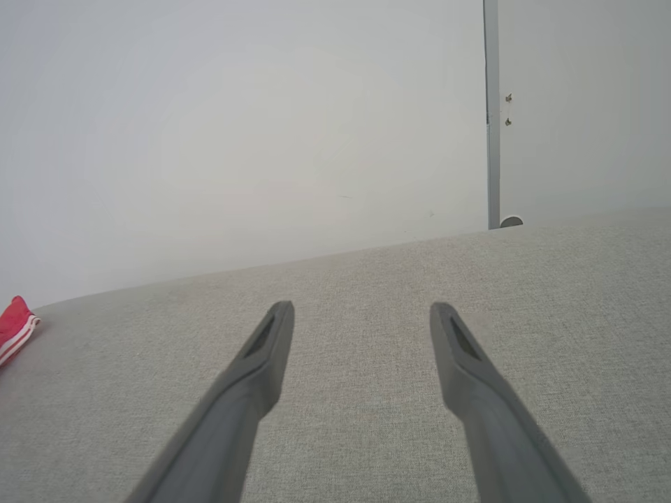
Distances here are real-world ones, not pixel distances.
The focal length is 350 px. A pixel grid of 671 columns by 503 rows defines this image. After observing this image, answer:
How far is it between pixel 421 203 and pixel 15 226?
0.80 meters

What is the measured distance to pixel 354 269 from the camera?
40.2 centimetres

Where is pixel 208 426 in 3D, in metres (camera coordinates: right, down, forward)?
(-0.024, 0.034, 0.068)

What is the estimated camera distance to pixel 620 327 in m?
0.24

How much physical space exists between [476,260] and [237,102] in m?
0.44

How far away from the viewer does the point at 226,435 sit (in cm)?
6.9

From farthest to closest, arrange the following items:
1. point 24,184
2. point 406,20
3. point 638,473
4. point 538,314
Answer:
point 24,184, point 406,20, point 538,314, point 638,473

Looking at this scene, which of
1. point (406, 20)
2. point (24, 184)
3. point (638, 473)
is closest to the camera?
point (638, 473)

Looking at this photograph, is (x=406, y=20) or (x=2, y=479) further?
(x=406, y=20)

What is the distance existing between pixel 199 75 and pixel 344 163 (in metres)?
0.26

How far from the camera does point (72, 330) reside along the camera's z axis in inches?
18.16

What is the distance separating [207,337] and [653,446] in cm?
35.1

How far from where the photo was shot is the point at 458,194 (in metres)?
0.59

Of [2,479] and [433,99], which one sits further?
[433,99]

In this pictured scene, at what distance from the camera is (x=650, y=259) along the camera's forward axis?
0.30 m

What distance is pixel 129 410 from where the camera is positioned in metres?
0.29

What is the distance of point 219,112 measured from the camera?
0.57 m

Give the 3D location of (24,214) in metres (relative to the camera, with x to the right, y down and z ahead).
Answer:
(-0.610, -0.072, 0.694)

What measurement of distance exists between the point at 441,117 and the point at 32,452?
614 millimetres

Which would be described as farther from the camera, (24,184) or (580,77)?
(24,184)

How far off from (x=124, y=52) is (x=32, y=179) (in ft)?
1.03

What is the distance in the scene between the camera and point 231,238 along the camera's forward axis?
2.203 feet

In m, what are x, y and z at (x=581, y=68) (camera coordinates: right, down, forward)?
(0.383, -0.287, 0.509)
